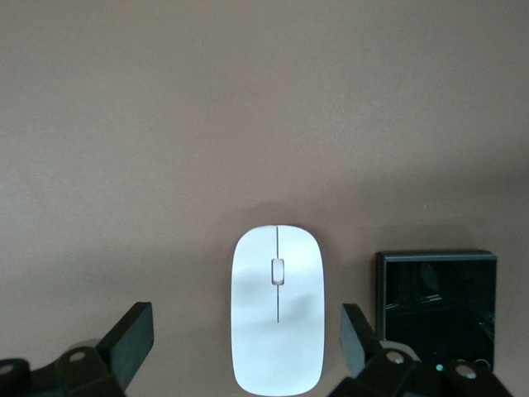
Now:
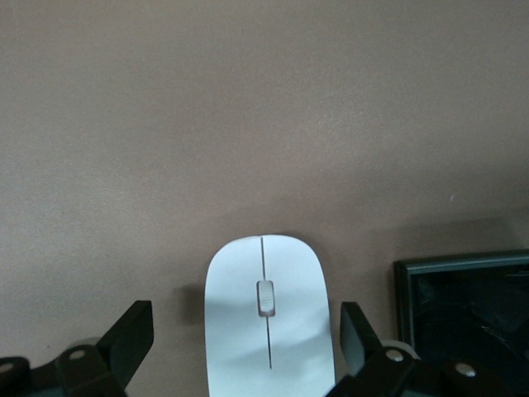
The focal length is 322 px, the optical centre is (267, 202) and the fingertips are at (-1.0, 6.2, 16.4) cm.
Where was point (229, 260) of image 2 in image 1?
[251, 242]
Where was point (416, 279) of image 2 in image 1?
[390, 266]
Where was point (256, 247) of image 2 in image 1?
[273, 234]
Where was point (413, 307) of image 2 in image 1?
[387, 286]
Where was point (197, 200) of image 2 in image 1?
[228, 195]
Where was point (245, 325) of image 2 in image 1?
[261, 291]
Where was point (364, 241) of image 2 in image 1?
[354, 235]
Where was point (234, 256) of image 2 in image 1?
[255, 239]
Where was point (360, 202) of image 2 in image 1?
[354, 204]
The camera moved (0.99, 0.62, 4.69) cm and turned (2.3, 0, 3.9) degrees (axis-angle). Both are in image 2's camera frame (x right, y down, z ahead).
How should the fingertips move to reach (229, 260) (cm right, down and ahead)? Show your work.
Same point in image 1: (251, 242)
Lens distortion: small
With the camera's turn undone = (251, 242) rotated by (-2.3, 0, -3.9) degrees = (254, 256)
Shift in x = 254 - 229 = 25 px
Pixels from centre = 254 - 267 = -13 px
Depth = (focal length · move right - pixels from centre · move ahead) / shift = (322 · 0.99 - (-13) · 4.69) / 25 = (318.78 - (-60.97)) / 25 = 379.75 / 25 = 15.2 cm
Right of the camera = (x - centre x) · depth / focal length = (229 - 267) · 15.2 / 322 = -1.8 cm
Down from the camera = (y - centre y) · depth / focal length = (260 - 202) · 15.2 / 322 = 2.7 cm
From the fingertips = (right, down, depth) - fingertips = (-1.8, 2.7, 15.2) - (-1.0, 6.2, 16.4) = (-0.8, -3.5, -1.2) cm
Between the fingers? no
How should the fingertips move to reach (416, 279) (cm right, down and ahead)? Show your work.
Same point in image 1: (390, 266)
Lens distortion: small
With the camera's turn undone = (390, 266) rotated by (-2.3, 0, -3.9) degrees = (396, 271)
Shift in x = 396 - 416 = -20 px
Pixels from centre = 396 - 267 = 129 px
Depth = (focal length · move right - pixels from centre · move ahead) / shift = (322 · 0.99 - 129 · 4.69) / (-20) = (318.78 - 605.01) / (-20) = -286.23 / (-20) = 14.3 cm
Right of the camera = (x - centre x) · depth / focal length = (416 - 267) · 14.3 / 322 = 6.6 cm
Down from the camera = (y - centre y) · depth / focal length = (279 - 202) · 14.3 / 322 = 3.4 cm
From the fingertips = (right, down, depth) - fingertips = (6.6, 3.4, 14.3) - (-1.0, 6.2, 16.4) = (7.6, -2.8, -2.1) cm
Between the fingers? no
